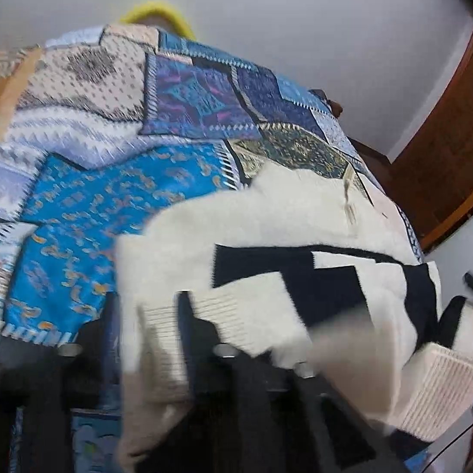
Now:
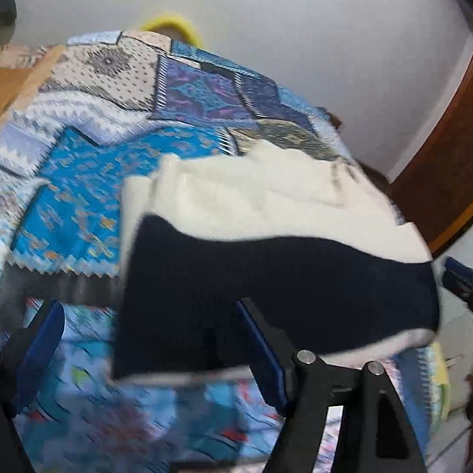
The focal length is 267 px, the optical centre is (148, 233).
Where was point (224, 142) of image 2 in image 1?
[226, 167]
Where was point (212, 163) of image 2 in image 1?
[216, 206]
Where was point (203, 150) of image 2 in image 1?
[203, 180]
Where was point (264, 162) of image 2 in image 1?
[273, 194]
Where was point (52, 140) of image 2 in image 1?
[35, 171]
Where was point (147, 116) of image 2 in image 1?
[138, 129]
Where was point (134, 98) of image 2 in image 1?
[122, 106]
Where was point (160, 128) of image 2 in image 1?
[153, 148]
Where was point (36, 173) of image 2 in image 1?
[20, 215]
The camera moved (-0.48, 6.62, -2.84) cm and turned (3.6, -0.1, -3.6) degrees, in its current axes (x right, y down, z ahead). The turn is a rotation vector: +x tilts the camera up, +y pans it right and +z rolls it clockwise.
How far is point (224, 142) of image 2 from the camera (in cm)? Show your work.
Match in image 1: (226, 167)
Lens distortion: too large to triangulate
Depth by eye: about 32.5 cm
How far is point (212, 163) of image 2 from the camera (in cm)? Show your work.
Match in image 1: (216, 206)
Lens distortion: small
With the camera's turn undone = (216, 206) rotated by (-3.6, 0.1, 3.6) degrees = (217, 227)
Shift in y = 227 - 163 = 64 px
Pixels from centre = 227 - 233 = -6 px
Depth = (focal length * move down - pixels from centre * move ahead) / shift = (267 * 6.62 - (-6) * (-2.84)) / 64 = (1767.54 - 17.04) / 64 = 1750.5 / 64 = 27.4 cm
